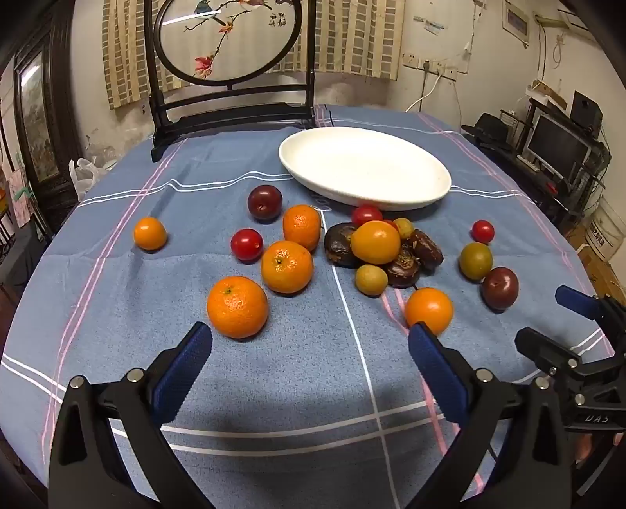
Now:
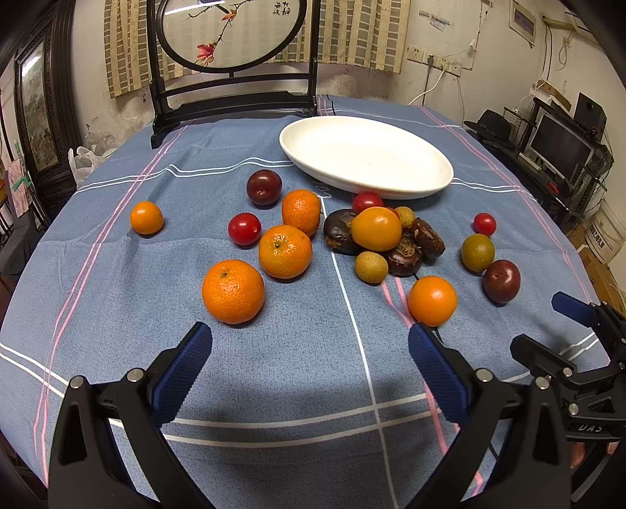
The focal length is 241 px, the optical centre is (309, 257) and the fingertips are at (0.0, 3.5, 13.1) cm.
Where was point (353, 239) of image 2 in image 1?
[353, 253]
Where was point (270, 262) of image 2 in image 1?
[273, 278]
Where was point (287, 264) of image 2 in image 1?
[289, 279]
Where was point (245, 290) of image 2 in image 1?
[249, 306]
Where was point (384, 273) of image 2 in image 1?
[384, 285]
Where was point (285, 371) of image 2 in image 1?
[289, 383]
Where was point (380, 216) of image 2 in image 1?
[378, 230]
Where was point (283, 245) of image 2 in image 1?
[284, 261]
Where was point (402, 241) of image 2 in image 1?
[400, 253]
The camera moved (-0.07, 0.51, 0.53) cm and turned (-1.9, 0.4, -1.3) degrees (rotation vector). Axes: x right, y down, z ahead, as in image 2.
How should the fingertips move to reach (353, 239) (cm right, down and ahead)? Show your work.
Same point in image 1: (353, 253)
Lens distortion: small
Without the rotation = (353, 253) rotated by (1.9, -0.4, 1.3) degrees = (351, 246)
Shift in y = 246 - 239 = 7 px, too small to triangulate
Depth by eye ≈ 19.3 cm
Right of the camera = (x - centre x) · depth / focal length = (353 - 309) · 19.3 / 241 = 3.5 cm
Down from the camera = (y - centre y) · depth / focal length = (239 - 257) · 19.3 / 241 = -1.4 cm
From the fingertips = (right, down, depth) - fingertips = (3.5, -1.4, 19.3) - (0.0, 3.5, 13.1) = (3.5, -4.9, 6.2) cm
Between the fingers? no
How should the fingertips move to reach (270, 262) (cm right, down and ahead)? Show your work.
Same point in image 1: (273, 278)
Lens distortion: small
Without the rotation = (273, 278) rotated by (1.9, -0.4, 1.3) degrees = (271, 269)
Shift in y = 269 - 262 = 7 px, too small to triangulate
Depth by eye ≈ 17.9 cm
Right of the camera = (x - centre x) · depth / focal length = (270 - 309) · 17.9 / 241 = -2.9 cm
Down from the camera = (y - centre y) · depth / focal length = (262 - 257) · 17.9 / 241 = 0.4 cm
From the fingertips = (right, down, depth) - fingertips = (-2.9, 0.4, 17.9) - (0.0, 3.5, 13.1) = (-2.9, -3.1, 4.8) cm
Between the fingers? no
